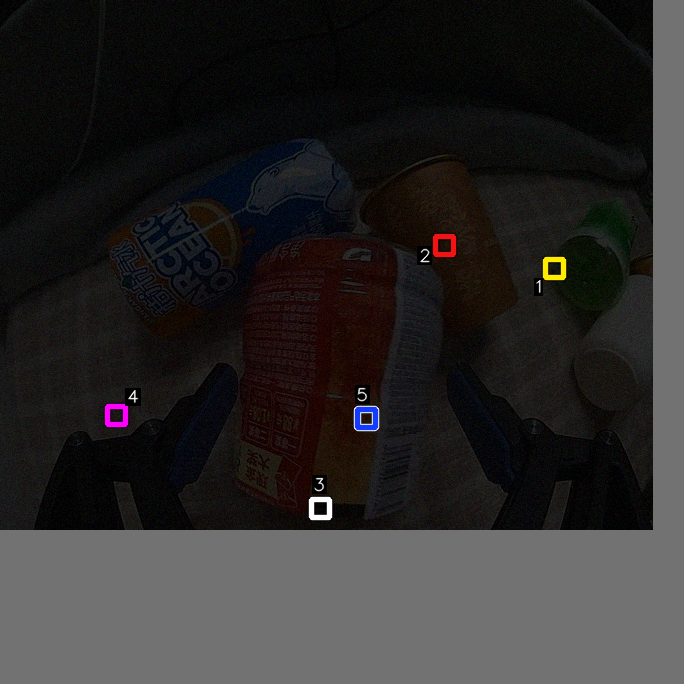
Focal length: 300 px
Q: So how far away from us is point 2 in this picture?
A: 5.3in
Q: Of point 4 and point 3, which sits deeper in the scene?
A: Point 4
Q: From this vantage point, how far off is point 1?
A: 7.1in
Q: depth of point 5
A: 3.1in
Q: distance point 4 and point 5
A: 6.3in
